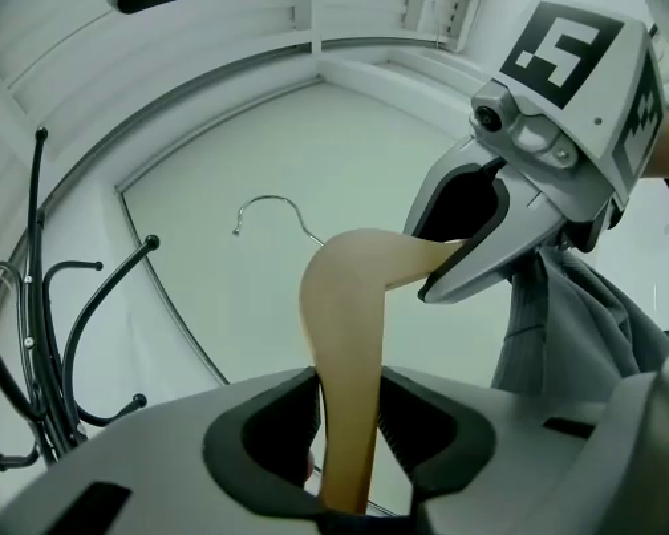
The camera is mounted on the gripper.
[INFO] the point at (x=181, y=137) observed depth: 35.0 inches
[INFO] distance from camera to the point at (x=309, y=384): 3.2 inches
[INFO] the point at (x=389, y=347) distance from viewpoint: 20.5 inches
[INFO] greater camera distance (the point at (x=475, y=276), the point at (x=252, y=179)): the point at (x=252, y=179)
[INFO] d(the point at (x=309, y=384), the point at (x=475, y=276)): 4.2 inches
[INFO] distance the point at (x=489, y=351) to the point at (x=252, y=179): 42.2 inches
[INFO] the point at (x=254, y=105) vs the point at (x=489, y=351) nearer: the point at (x=489, y=351)
